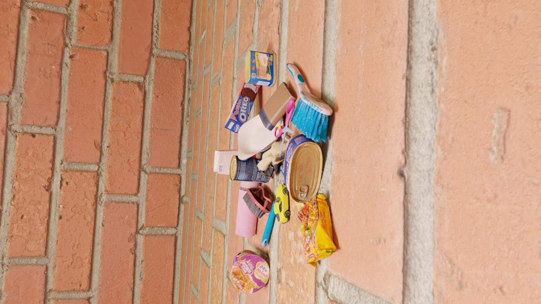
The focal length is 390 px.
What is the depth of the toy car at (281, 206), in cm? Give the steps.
Edges: (280, 184), (283, 223)
Physical size across the view ≈ 10.3 cm
Apparent size = √((283 - 280)² + (223 - 184)²) = 39 px
Depth = focal length · physical size / apparent size = 390 · 10.3 / 39 = 103.0 cm
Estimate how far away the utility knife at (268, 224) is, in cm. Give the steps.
Edges: (274, 202), (262, 246)
Physical size across the view ≈ 12.8 cm
Apparent size = √((274 - 262)² + (246 - 202)²) = 46 px
Depth = focal length · physical size / apparent size = 390 · 12.8 / 46 = 108.5 cm
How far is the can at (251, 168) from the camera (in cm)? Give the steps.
Edges: (229, 174), (269, 178)
Physical size across the view ≈ 11.9 cm
Apparent size = √((269 - 229)² + (178 - 174)²) = 40 px
Depth = focal length · physical size / apparent size = 390 · 11.9 / 40 = 116.0 cm
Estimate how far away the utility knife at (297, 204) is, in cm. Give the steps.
Edges: (282, 171), (301, 209)
Physical size across the view ≈ 10.6 cm
Apparent size = √((301 - 282)² + (209 - 171)²) = 42 px
Depth = focal length · physical size / apparent size = 390 · 10.6 / 42 = 98.4 cm
